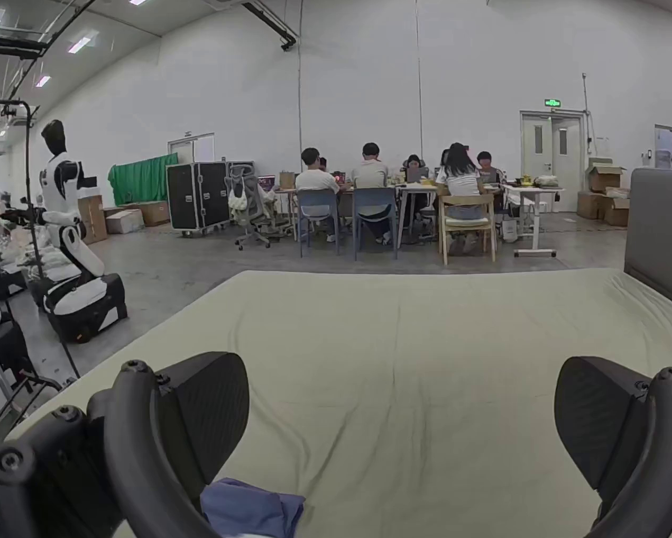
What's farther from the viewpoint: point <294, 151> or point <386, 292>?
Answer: point <294, 151>
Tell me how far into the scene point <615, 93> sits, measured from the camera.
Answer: 3.63 meters
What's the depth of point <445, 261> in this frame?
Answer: 2.96 meters
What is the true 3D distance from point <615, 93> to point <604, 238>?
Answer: 3.96 meters
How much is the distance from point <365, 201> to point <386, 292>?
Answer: 2.07 meters
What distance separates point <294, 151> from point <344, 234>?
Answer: 3.01 meters
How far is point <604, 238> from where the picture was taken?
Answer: 3.07 meters
